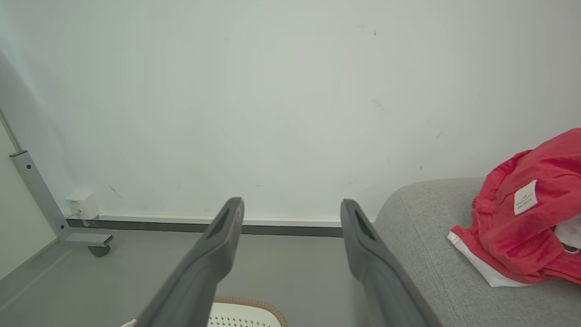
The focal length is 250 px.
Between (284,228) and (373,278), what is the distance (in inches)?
30.60

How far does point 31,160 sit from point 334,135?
0.90 metres

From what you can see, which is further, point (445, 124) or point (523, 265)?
point (445, 124)

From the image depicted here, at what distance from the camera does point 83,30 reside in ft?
2.24

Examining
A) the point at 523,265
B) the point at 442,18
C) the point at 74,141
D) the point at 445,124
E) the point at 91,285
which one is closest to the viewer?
the point at 523,265

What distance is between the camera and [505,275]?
0.725ft

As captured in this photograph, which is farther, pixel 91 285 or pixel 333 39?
pixel 91 285

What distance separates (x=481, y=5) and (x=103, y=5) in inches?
34.96

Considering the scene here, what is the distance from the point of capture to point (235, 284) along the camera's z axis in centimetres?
67.0

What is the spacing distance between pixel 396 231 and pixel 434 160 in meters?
0.38

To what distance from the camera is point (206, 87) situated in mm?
692

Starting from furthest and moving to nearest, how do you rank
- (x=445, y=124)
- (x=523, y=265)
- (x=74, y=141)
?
(x=74, y=141) → (x=445, y=124) → (x=523, y=265)

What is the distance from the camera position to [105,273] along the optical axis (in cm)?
74.7

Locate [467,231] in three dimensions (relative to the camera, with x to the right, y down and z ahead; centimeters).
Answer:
(21.8, 8.4, 28.9)

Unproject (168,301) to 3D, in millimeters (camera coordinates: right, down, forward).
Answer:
(-31, 35, 59)

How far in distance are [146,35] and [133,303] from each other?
716 millimetres

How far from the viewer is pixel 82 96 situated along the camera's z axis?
761 mm

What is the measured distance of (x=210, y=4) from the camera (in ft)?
2.01

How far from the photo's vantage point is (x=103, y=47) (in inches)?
27.29

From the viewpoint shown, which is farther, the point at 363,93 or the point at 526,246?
the point at 363,93

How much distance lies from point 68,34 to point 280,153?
0.67m

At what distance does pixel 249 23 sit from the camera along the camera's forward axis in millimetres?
615

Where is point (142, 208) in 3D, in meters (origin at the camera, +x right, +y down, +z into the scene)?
(-0.550, 0.168, 0.901)
